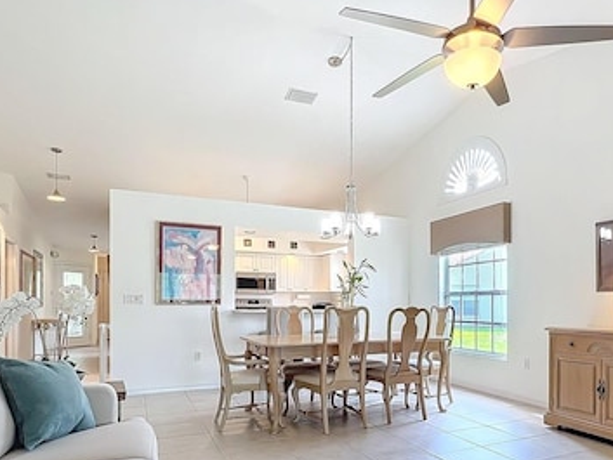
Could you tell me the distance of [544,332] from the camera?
4.43m

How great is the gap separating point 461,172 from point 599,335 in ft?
10.5

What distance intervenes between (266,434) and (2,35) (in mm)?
4209

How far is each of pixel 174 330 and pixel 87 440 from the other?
3.92 meters

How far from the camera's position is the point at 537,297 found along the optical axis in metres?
4.62

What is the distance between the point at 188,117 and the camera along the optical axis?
6.19 meters

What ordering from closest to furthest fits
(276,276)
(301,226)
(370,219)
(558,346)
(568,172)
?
1. (558,346)
2. (568,172)
3. (370,219)
4. (301,226)
5. (276,276)

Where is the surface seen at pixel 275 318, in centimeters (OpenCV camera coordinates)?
(-33, 105, 546)

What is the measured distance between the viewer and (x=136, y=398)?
18.0 ft

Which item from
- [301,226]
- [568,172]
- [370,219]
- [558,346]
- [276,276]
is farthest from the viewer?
[276,276]

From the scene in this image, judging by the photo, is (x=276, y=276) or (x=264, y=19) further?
(x=276, y=276)

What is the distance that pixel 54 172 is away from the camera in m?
7.57

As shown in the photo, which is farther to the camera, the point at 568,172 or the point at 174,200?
the point at 174,200

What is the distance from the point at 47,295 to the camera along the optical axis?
1202 cm

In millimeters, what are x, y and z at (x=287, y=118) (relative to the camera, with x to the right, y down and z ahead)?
(-176, -1346, 6328)

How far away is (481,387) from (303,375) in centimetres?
244

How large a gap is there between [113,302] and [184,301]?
783mm

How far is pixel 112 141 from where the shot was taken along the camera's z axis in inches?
261

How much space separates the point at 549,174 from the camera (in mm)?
4658

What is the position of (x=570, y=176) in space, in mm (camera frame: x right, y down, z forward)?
(2615, -526, 4417)

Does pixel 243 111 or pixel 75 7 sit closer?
pixel 75 7

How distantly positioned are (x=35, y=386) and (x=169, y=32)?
11.9 feet

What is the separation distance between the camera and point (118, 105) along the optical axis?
19.5 feet
